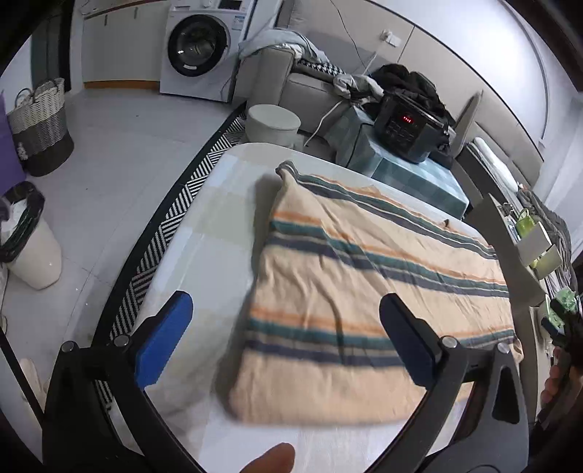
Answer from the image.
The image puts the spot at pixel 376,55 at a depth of 1.399 m.
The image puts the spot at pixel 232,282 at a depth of 0.210 m.
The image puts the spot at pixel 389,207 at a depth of 0.352 m.
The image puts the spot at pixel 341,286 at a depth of 0.231 m.
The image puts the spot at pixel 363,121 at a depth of 0.957 m.
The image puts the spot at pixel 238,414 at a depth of 0.132 m.
